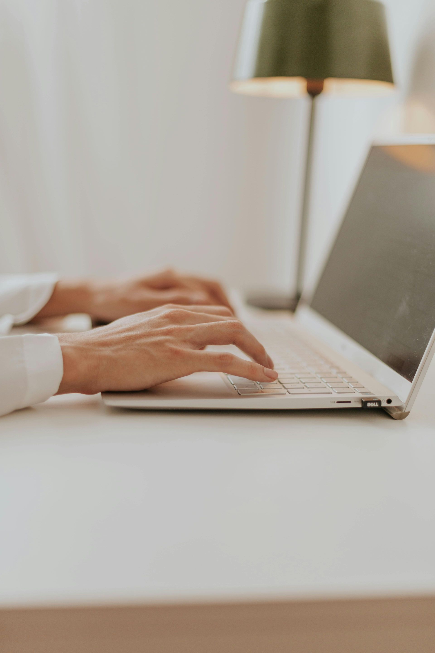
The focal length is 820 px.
Q1. How far is the white shirt cuff @ x=42, y=367 from me, looking through this camera? Round it.
A1. 56cm.

Q2. Camera-to-laptop keyboard range? Round it.
A2. 62cm.

Q3. How far away from the viewer does the lamp stand sit? Round it.
A3. 102cm.

Q4. Tell me the distance from the viewpoint to the spot at pixel x=340, y=45. Round it.
A4. 81cm.

